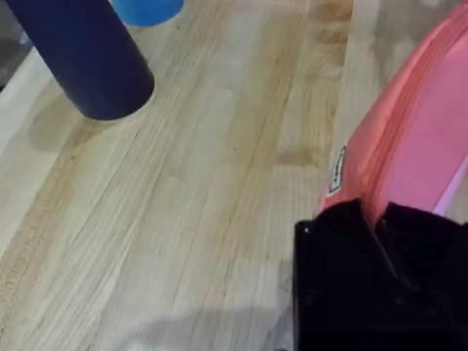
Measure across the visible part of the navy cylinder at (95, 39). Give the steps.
Real size ≈ 6.5 cm
Edges: (50, 69), (121, 23)
Size in the image = sqrt((121 - 50)^2 + (69 - 23)^2) = 85 px
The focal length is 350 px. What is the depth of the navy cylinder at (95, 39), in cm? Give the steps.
Distance from the camera = focal length * real size / size in the image = 350 * 6.5 / 85 = 26.8 cm
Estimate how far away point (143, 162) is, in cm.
30.1
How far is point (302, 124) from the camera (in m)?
0.318
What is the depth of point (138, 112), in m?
0.326
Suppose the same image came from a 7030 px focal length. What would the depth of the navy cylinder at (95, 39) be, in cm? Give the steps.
Distance from the camera = focal length * real size / size in the image = 7030 * 6.5 / 85 = 537.6 cm
